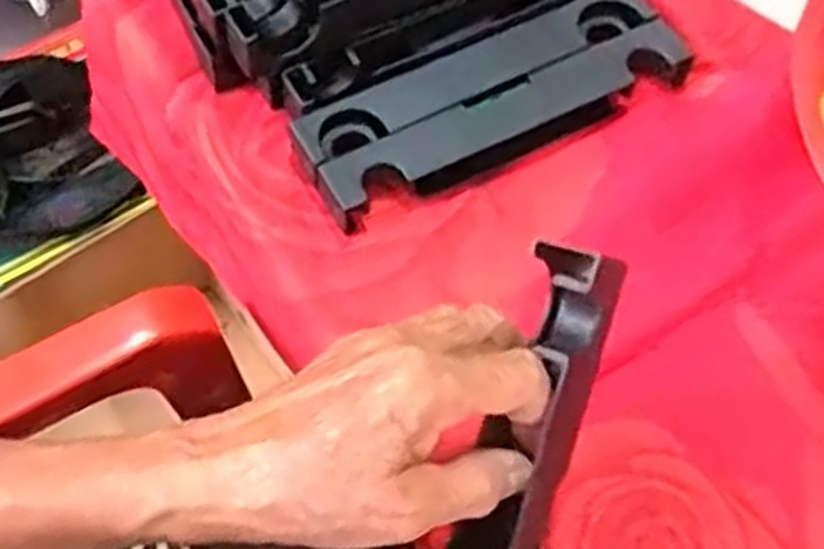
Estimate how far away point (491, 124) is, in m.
0.47
